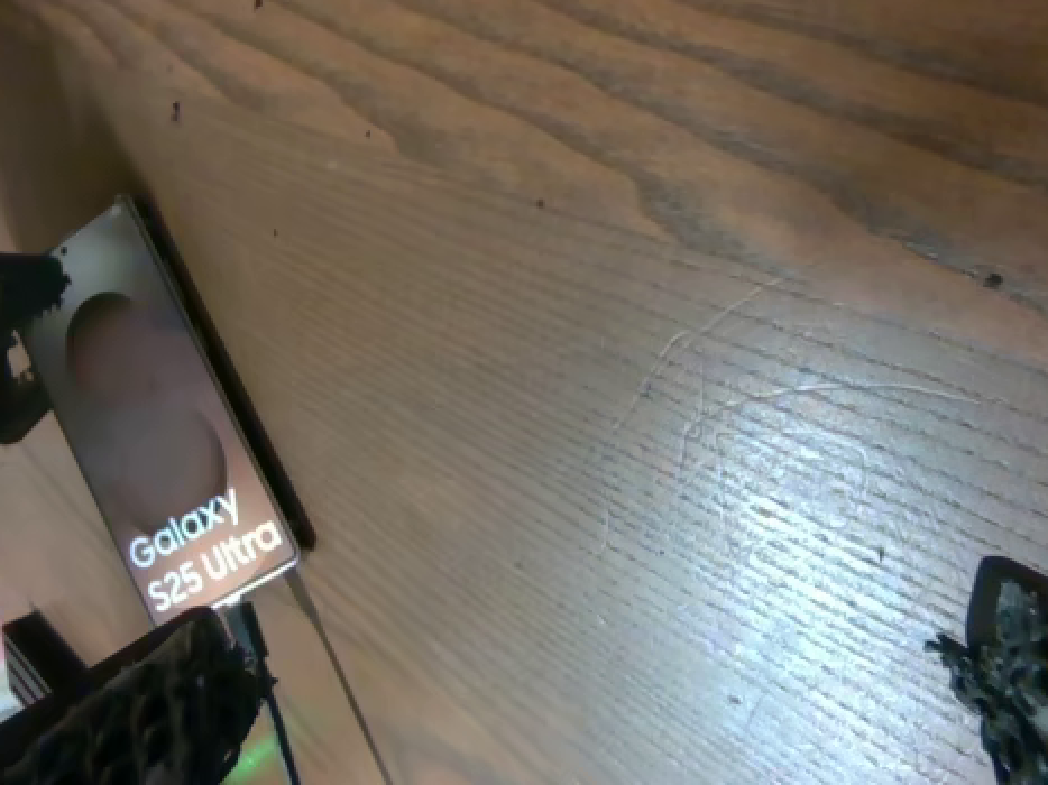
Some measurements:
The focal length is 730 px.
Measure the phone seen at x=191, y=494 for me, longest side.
157 mm
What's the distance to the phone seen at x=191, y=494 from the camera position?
283 mm
